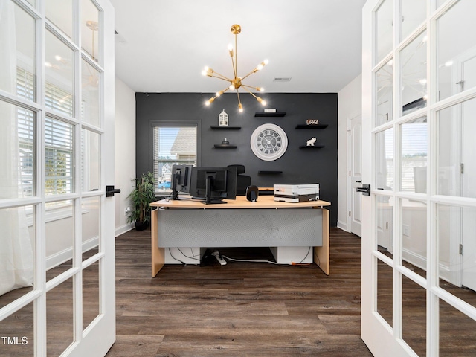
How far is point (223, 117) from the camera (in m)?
4.773
